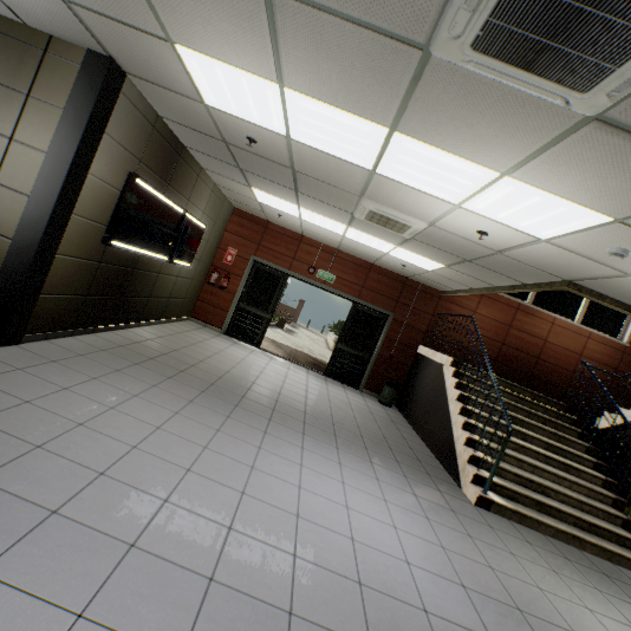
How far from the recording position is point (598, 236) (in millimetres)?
3591

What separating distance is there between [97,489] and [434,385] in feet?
23.6

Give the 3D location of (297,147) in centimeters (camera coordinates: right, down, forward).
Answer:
(-22, -193, 427)

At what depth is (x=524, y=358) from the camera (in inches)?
404

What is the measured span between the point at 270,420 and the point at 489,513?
3.20m

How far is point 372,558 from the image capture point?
3.10 metres

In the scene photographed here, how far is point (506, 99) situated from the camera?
2287 mm

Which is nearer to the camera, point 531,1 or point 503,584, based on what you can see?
point 531,1

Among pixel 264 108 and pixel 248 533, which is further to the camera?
pixel 264 108

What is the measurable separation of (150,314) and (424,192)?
5823 millimetres

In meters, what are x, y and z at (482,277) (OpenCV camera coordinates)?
(2.98, -0.69, 6.85)

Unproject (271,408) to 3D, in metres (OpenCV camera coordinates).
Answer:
(-0.68, 1.40, 5.73)

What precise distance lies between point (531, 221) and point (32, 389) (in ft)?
16.5

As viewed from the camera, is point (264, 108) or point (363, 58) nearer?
point (363, 58)

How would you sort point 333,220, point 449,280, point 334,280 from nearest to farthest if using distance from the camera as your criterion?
point 333,220 → point 449,280 → point 334,280

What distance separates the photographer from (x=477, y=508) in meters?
5.21

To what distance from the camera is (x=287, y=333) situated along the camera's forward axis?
22663 millimetres

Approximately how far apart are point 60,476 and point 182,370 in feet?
10.7

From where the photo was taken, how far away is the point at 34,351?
4209 mm

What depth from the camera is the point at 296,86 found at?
3.03 m

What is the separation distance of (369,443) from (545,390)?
6.77m

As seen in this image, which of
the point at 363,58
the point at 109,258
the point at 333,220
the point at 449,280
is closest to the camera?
the point at 363,58

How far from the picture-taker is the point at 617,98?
6.35 feet
